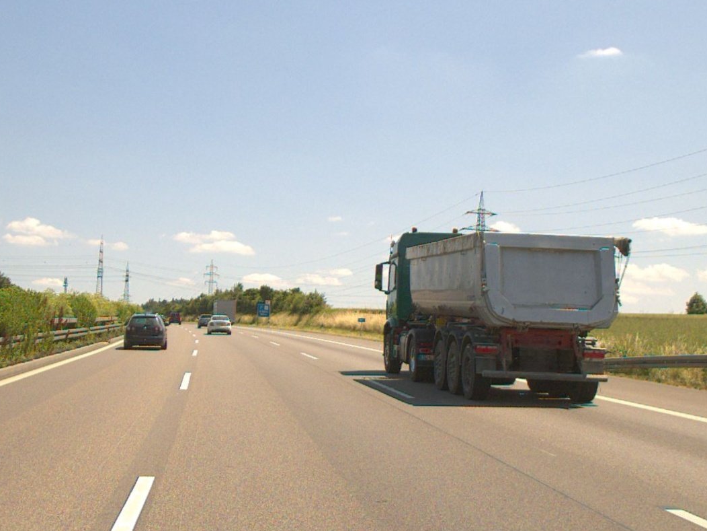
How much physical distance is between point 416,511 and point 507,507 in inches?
31.7

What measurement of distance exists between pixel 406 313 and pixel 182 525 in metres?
21.2

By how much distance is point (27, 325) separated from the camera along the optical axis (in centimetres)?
3050

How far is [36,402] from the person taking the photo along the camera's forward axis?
58.0ft

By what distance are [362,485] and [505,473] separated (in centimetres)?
158

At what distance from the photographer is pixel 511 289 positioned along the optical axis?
62.6 ft

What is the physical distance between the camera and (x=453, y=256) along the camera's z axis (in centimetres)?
2273

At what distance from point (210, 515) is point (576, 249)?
12751mm

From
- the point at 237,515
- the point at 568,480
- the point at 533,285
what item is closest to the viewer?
the point at 237,515

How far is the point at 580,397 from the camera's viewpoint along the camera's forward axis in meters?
21.4

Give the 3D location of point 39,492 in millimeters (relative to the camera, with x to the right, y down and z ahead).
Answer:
(-2636, 1819, 8893)

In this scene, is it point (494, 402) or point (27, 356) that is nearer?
point (494, 402)

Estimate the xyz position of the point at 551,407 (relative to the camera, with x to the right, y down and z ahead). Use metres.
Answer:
(3.35, 2.30, 18.73)

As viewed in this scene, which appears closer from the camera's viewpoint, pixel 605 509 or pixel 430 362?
pixel 605 509

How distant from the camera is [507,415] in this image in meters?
17.0

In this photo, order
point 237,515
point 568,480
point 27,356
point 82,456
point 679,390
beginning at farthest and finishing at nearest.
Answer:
point 27,356 > point 679,390 > point 82,456 > point 568,480 > point 237,515

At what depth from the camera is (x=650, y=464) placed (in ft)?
38.5

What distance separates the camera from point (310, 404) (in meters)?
18.5

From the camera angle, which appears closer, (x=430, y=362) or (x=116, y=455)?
(x=116, y=455)

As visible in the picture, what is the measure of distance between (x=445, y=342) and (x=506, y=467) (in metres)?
12.2

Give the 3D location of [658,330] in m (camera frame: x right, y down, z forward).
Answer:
(12.87, 2.65, 47.22)

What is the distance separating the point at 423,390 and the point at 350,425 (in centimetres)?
754

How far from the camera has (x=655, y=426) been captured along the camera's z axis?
15.9 m
